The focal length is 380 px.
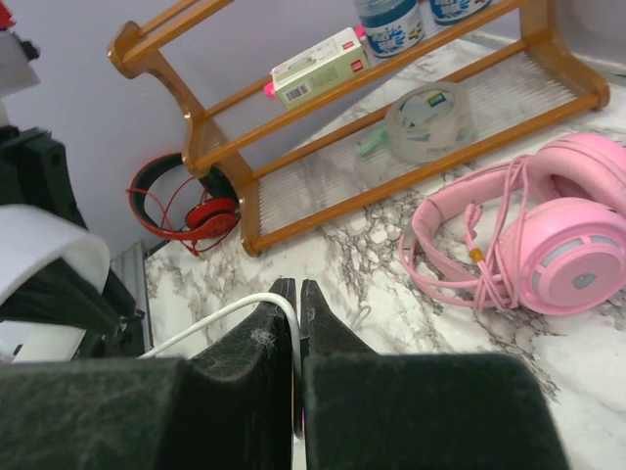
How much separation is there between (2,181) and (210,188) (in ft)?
1.512

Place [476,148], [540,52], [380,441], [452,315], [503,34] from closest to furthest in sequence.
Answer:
[380,441] < [452,315] < [476,148] < [540,52] < [503,34]

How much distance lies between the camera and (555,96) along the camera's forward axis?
494 mm

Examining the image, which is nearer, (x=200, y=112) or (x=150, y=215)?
(x=200, y=112)

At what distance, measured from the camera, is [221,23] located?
0.596 m

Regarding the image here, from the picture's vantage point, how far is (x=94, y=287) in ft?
0.783

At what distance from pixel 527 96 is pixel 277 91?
1.112 feet

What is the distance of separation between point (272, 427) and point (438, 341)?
1.162 feet

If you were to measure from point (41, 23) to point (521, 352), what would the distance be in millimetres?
713

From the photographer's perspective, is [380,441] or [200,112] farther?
[200,112]

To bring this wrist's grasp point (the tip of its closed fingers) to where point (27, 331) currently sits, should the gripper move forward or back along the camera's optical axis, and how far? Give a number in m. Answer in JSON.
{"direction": "forward", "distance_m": 0.096}

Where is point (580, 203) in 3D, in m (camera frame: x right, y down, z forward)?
(0.206, -0.027, 0.295)

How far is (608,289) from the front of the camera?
30.6 cm

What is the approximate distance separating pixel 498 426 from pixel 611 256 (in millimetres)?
331

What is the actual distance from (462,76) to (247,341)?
24.14 inches

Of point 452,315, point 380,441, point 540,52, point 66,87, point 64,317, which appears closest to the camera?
point 380,441

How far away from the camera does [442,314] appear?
0.396m

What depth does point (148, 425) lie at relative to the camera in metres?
0.030

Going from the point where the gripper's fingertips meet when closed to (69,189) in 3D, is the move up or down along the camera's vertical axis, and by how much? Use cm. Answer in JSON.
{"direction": "up", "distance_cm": 5.0}

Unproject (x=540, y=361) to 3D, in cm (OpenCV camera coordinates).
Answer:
(19.6, 10.8, 33.1)

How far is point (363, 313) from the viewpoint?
0.439 m

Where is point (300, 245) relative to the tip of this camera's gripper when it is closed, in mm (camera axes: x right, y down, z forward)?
(-16, -9, 403)

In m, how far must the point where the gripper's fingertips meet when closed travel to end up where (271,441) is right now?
0.086

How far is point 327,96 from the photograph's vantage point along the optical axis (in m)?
0.443

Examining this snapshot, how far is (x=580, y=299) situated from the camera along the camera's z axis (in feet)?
1.020

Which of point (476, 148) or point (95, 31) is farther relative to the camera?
point (95, 31)

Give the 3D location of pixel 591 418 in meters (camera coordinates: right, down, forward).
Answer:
(0.213, 0.140, 0.293)
